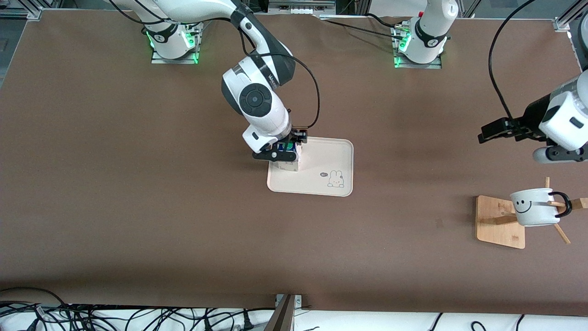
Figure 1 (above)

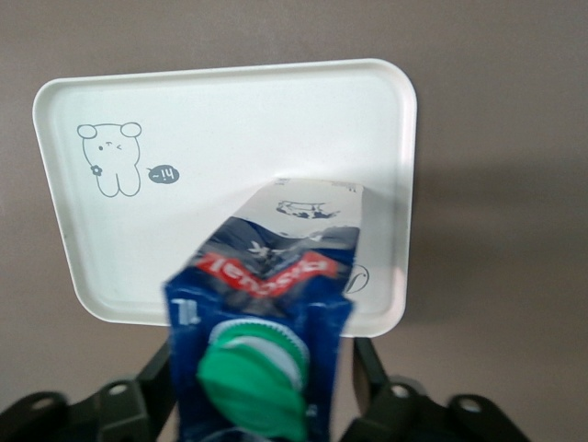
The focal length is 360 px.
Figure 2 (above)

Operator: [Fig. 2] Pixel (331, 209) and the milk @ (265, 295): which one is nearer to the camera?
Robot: The milk @ (265, 295) is closest.
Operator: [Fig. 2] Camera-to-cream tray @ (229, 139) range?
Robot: It's roughly 0.283m from the lens.
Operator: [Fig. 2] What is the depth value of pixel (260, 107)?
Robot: I'd say 0.273m.
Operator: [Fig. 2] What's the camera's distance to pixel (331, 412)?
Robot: It's 0.117m away.
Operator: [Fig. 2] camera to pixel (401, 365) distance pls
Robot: Roughly 0.320m from the viewpoint.
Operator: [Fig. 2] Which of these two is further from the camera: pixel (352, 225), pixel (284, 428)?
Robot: Looks like pixel (352, 225).
